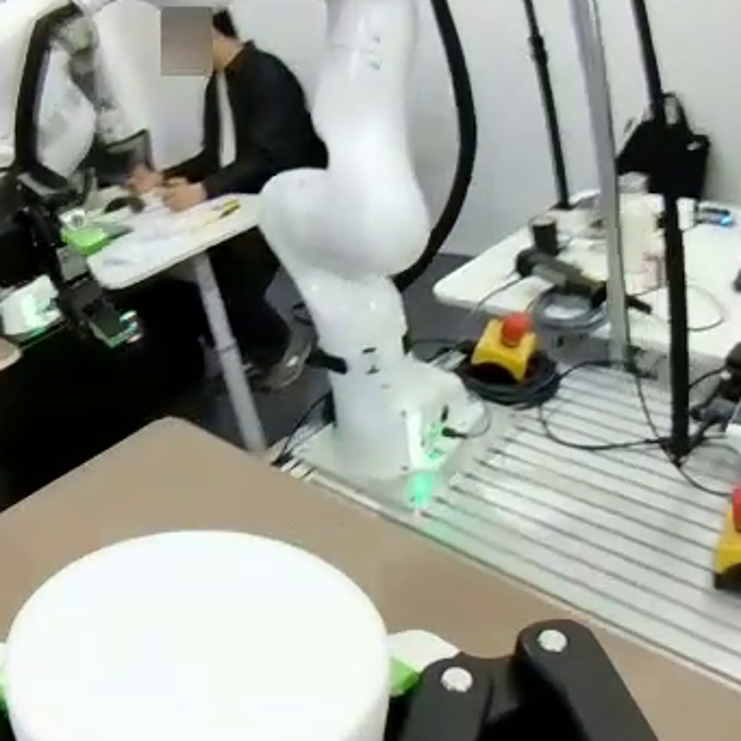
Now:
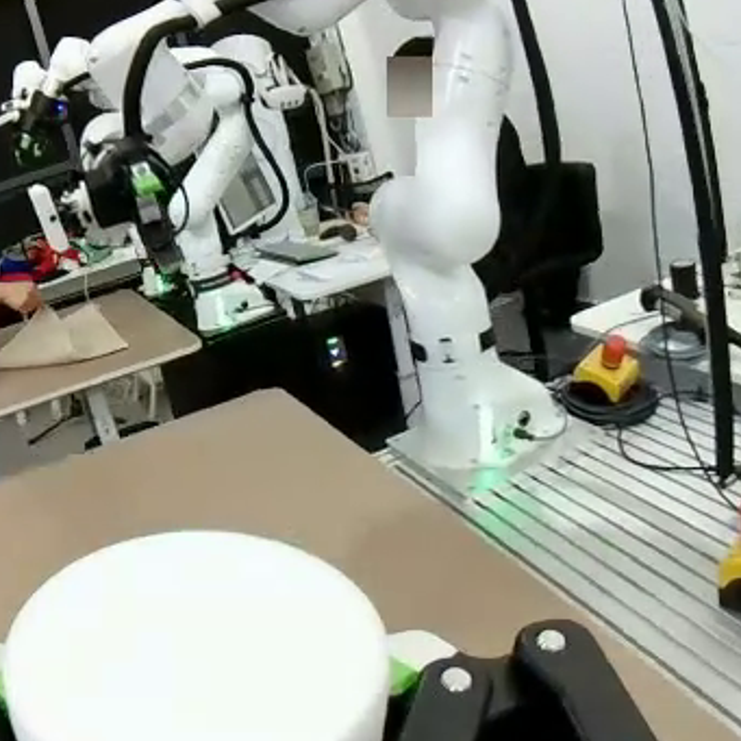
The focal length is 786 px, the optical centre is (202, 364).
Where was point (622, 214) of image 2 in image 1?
hidden
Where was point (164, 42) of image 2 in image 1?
[49, 39]
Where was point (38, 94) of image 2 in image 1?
out of view
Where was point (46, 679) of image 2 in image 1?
on the gripper
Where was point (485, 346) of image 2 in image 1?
[407, 350]
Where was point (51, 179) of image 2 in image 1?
out of view
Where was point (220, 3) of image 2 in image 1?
out of view
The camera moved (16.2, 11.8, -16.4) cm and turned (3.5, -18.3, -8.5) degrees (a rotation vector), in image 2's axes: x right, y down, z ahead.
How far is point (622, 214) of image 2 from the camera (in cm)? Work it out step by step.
Same point in image 1: hidden, so can't triangulate
Depth by eye: about 309.9 cm
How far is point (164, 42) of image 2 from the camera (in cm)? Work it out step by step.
Same point in image 1: (49, 39)
Lens distortion: too large to triangulate
Depth by eye: about 86.1 cm
